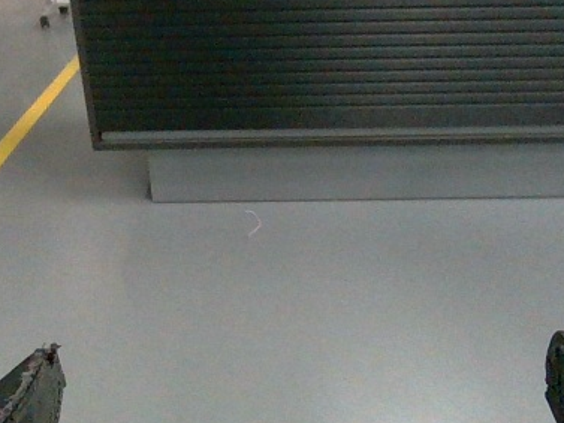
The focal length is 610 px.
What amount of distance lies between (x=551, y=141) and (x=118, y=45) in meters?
0.842

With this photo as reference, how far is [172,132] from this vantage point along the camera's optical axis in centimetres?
115.8

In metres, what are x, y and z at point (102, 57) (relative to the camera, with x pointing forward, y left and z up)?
(1.083, 0.328, 0.281)

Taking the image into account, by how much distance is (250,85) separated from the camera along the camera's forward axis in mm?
1118

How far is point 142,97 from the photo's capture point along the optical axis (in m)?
1.121

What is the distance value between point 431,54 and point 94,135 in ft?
2.124

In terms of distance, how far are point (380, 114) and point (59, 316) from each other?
68.3cm

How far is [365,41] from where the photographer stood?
1088 mm

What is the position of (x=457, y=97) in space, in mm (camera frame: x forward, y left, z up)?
(1148, -324, 213)

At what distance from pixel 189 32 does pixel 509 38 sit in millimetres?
570

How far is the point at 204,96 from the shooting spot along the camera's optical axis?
1124 millimetres

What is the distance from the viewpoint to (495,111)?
1164 mm

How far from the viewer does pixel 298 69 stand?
1108 mm

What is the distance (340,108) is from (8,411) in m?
1.100

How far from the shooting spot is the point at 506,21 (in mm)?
1086

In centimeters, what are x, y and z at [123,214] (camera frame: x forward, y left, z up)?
(125.6, 33.6, -0.6)

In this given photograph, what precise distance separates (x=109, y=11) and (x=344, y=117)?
468mm

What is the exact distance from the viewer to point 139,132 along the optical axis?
1155 millimetres
